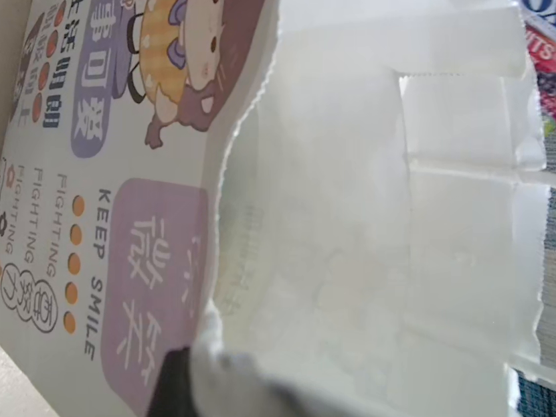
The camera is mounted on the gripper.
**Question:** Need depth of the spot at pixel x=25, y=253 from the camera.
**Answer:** 198 mm

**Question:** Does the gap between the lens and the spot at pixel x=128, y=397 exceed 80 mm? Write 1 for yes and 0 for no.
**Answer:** 1

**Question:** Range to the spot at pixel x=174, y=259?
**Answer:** 113 mm

